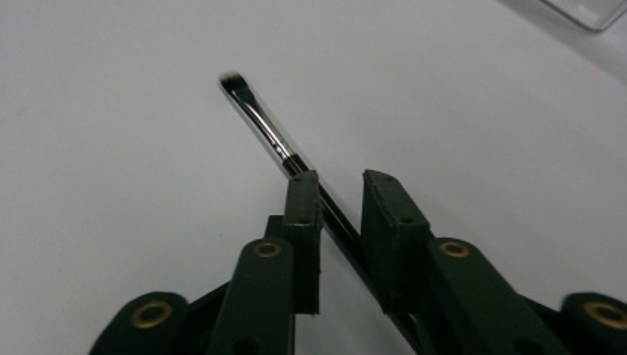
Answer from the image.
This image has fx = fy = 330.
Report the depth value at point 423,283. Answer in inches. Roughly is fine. Point 423,283 has a depth from the camera of 3 in.
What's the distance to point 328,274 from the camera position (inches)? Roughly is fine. The estimated depth of point 328,274 from the camera is 4 in.
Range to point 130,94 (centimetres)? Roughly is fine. Looking through the camera, point 130,94 is about 14 cm away.
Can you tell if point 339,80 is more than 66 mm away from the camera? yes
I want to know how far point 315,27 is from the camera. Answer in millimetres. The depth of point 315,27 is 159 mm.
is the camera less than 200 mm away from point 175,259 yes
